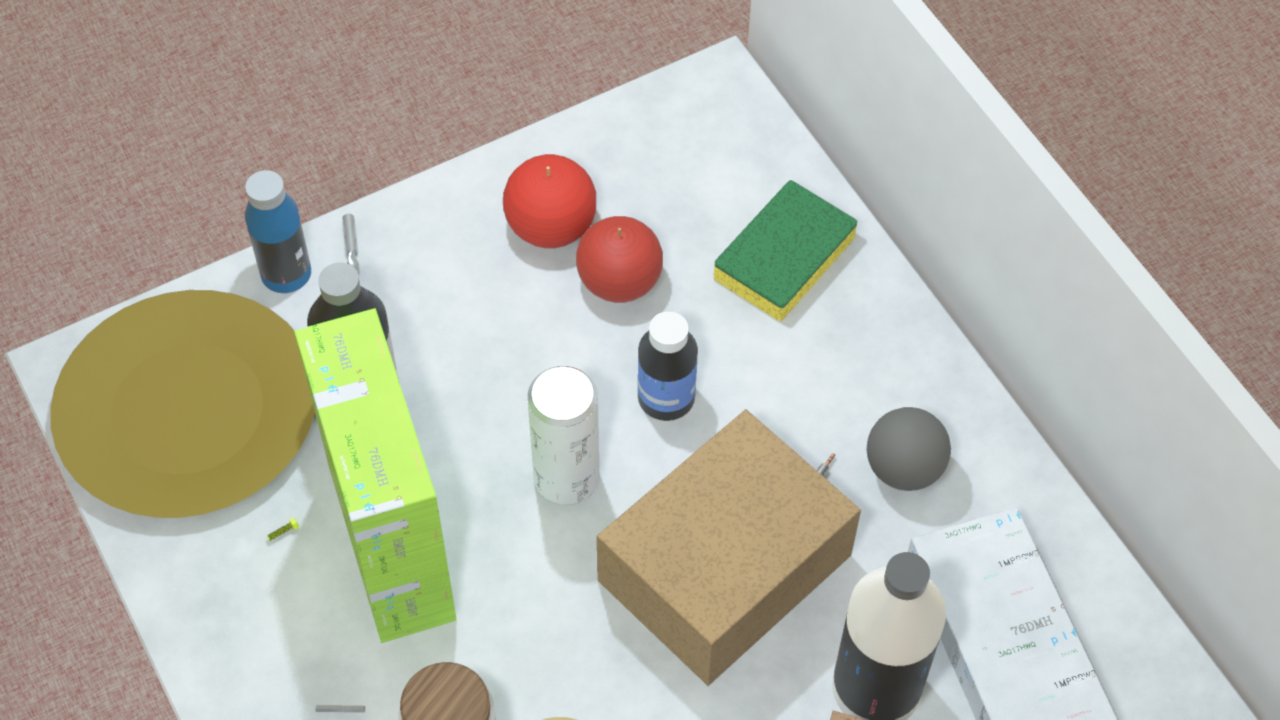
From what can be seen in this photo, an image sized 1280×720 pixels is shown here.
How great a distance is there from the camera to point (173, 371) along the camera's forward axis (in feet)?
5.553

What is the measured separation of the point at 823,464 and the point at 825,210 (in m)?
0.238

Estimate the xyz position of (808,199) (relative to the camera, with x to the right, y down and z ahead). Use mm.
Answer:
(145, -138, 1761)

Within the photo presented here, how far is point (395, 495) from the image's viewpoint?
4.611 ft

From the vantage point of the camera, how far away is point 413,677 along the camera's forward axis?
4.661ft

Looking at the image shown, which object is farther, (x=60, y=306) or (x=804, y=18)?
(x=60, y=306)

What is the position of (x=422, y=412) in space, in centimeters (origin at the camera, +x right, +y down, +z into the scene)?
(-17.8, 4.3, 167.9)

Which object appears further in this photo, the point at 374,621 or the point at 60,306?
the point at 60,306

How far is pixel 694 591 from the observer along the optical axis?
1509 mm

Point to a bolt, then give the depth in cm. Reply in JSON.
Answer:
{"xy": [283, 529], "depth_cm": 161.4}

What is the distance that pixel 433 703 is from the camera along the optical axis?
55.53 inches

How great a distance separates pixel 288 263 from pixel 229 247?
3.959 feet

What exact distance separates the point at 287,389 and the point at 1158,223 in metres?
1.617

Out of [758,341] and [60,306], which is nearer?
[758,341]

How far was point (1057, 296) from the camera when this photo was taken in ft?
5.218

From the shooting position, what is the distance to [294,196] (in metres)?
2.922

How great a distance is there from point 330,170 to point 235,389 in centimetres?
130.1

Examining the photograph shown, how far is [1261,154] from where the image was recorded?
2.974 meters
